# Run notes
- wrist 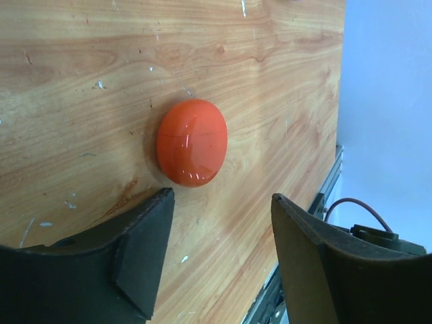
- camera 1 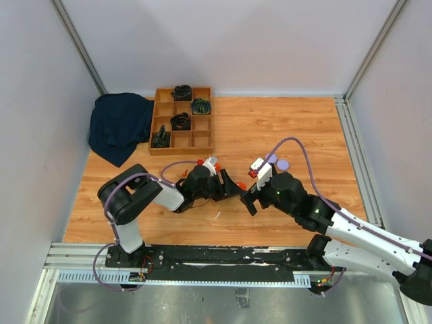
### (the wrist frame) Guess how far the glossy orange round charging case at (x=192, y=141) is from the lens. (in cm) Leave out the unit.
13.4

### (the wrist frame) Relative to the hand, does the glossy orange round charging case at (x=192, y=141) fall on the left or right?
left

